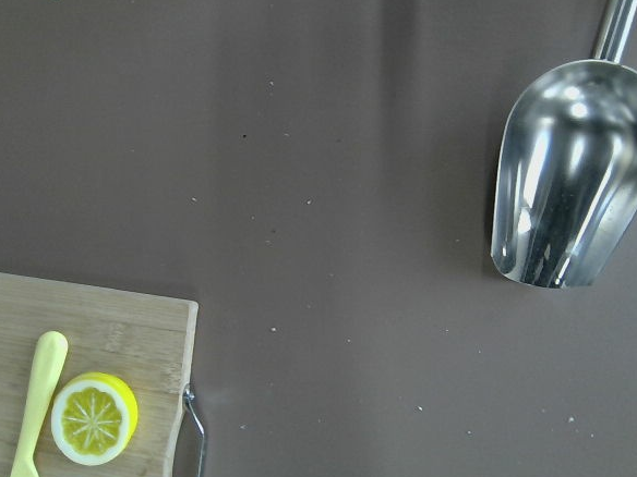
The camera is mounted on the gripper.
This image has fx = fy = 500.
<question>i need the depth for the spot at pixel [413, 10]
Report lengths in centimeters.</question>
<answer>about 35.9 centimeters</answer>
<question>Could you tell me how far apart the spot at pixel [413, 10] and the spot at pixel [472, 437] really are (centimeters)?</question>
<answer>about 30.7 centimeters</answer>
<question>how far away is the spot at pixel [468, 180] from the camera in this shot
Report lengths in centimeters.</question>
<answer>about 35.5 centimeters</answer>
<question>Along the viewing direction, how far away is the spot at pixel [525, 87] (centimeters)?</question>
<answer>about 35.1 centimeters</answer>
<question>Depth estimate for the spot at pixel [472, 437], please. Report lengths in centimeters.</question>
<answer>about 35.4 centimeters</answer>
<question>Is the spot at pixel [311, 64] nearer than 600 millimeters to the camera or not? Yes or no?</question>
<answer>yes</answer>
